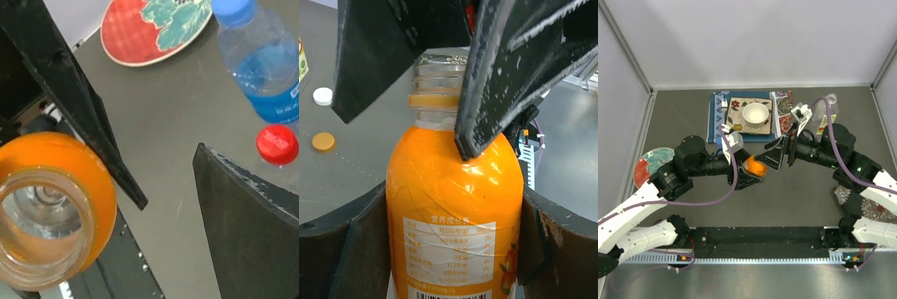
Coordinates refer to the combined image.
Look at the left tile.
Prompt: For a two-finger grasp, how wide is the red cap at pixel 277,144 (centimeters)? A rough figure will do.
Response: 3

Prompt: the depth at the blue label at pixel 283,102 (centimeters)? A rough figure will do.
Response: 38

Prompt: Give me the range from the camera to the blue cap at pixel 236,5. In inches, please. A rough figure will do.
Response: 12

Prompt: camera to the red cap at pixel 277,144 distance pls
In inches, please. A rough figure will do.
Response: 12

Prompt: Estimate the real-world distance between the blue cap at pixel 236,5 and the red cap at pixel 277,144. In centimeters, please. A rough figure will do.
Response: 11

